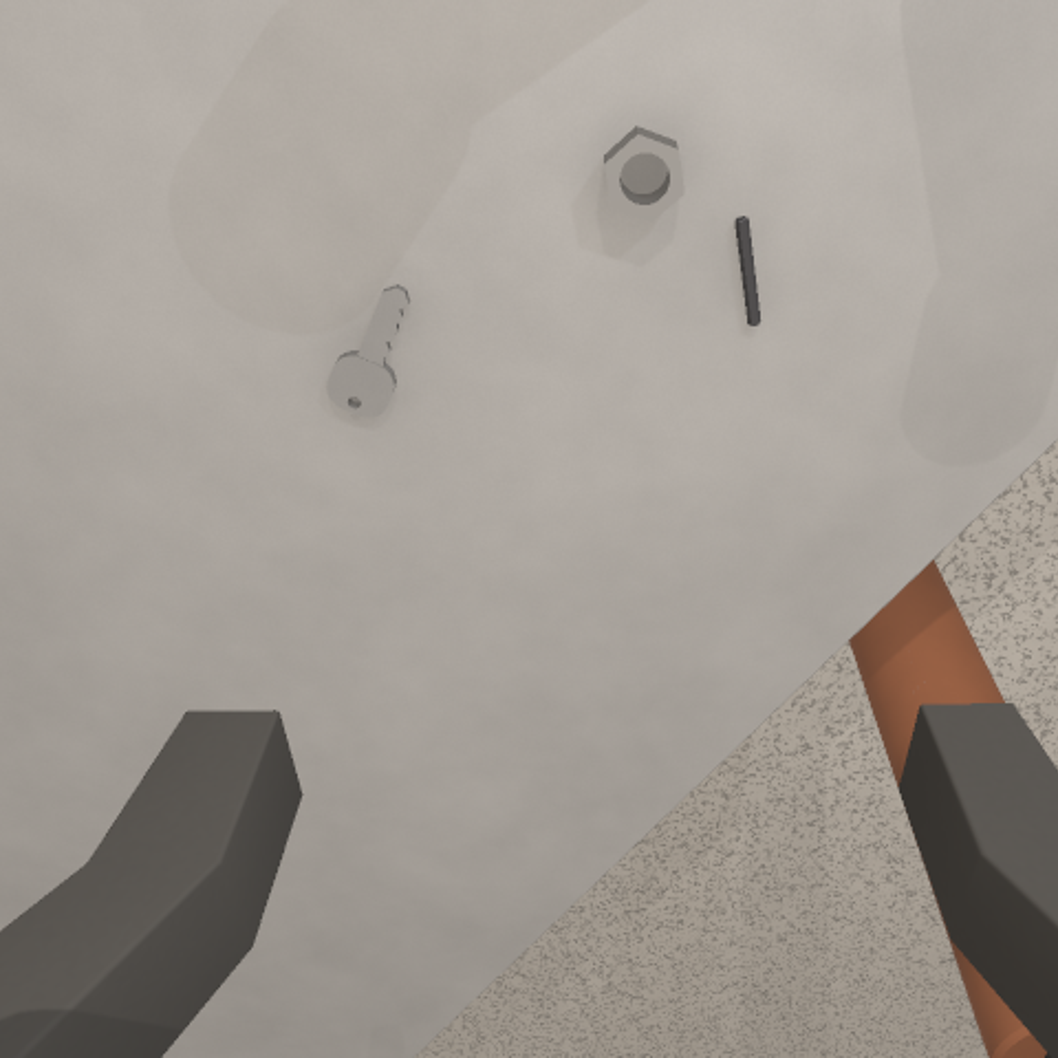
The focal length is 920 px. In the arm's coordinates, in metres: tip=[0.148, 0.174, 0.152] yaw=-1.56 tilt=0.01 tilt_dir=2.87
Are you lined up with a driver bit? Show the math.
Driver bit: at (748, 270)
Spot straight below the gripper: (598, 225)
Gap right in the image ≈ 0.042 m
Gap up in the image ≈ -0.012 m
Image right, in the arm's axes = (cos(yaw), sin(yaw)) = (cos(-1.56), sin(-1.56)) = (0.011, -1.000)
Image up, in the arm's axes = (-sin(yaw), cos(yaw)) = (1.000, 0.011)
Move = gap right * image right + gap up * image up = 0.042 * (0.011, -1.000) + (-0.012) * (1.000, 0.011) = (-0.012, -0.042) m
New position = tip + move = (0.148, 0.174) + (-0.012, -0.042) = (0.136, 0.132) m
Distance to move = sqrt((-0.012)^2 + (-0.042)^2) = 0.044 m
Lined up (within 0.02 m)? 0.044 >= 0.02, so no
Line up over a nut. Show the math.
Nut: at (657, 197)
Spot straight below the gripper: (598, 225)
Gap right in the image ≈ 0.015 m
Gap up in the image ≈ 0.009 m
Image right, in the arm's axes = (cos(yaw), sin(yaw)) = (cos(-1.56), sin(-1.56)) = (0.011, -1.000)
Image up, in the arm's axes = (-sin(yaw), cos(yaw)) = (1.000, 0.011)
Move = gap right * image right + gap up * image up = 0.015 * (0.011, -1.000) + 0.009 * (1.000, 0.011) = (0.009, -0.015) m
New position = tip + move = (0.148, 0.174) + (0.009, -0.015) = (0.157, 0.159) m
Distance to move = sqrt(0.009^2 + (-0.015)^2) = 0.017 m
Lined up before moving (within 0.02 m)? 0.017 < 0.02, so yes
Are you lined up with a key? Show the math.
Key: at (369, 362)
Spot straight below the gripper: (598, 225)
Gap right in the image ≈ -0.068 m
Gap up in the image ≈ -0.039 m
Image right, in the arm's axes = (cos(yaw), sin(yaw)) = (cos(-1.56), sin(-1.56)) = (0.011, -1.000)
Image up, in the arm's axes = (-sin(yaw), cos(yaw)) = (1.000, 0.011)
Move = gap right * image right + gap up * image up = -0.068 * (0.011, -1.000) + (-0.039) * (1.000, 0.011) = (-0.040, 0.068) m
New position = tip + move = (0.148, 0.174) + (-0.040, 0.068) = (0.108, 0.242) m
Distance to move = sqrt((-0.040)^2 + 0.068^2) = 0.079 m
Lined up (within 0.02 m)? 0.079 >= 0.02, so no
